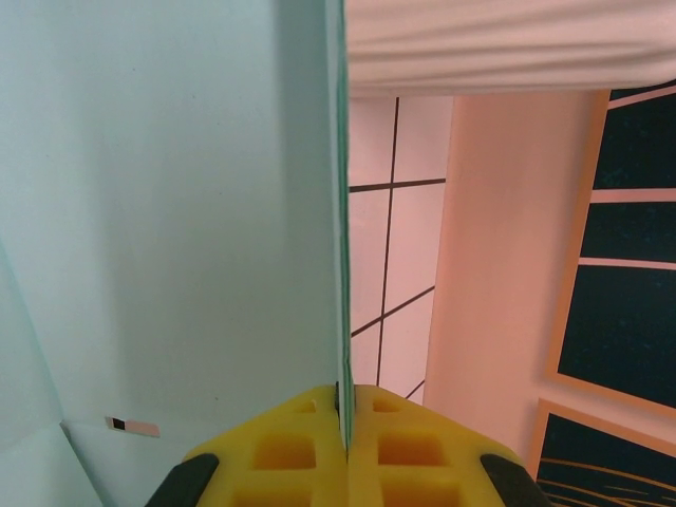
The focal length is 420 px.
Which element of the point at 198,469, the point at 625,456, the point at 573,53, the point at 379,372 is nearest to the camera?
the point at 198,469

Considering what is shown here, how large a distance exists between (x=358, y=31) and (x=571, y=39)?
8.7cm

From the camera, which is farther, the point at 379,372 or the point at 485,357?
the point at 485,357

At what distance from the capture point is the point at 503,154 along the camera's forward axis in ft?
1.227

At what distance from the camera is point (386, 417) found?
0.246 ft

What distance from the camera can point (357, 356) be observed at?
29.8 centimetres

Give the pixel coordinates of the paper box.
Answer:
(169, 211)

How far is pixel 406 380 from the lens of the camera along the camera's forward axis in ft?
1.255

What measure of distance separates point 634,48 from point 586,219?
9.62 inches

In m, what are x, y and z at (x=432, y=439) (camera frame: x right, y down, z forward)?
(0.016, 0.030, 0.069)

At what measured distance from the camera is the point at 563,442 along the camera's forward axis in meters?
0.393

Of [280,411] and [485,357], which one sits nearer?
[280,411]

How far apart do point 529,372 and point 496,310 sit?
0.067 m

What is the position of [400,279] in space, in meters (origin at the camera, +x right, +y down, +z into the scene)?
(0.050, 0.017, 0.333)

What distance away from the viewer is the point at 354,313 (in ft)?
0.932

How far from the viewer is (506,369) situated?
41.0 centimetres

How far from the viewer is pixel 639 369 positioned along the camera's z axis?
1.136 ft

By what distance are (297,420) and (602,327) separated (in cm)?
36.8
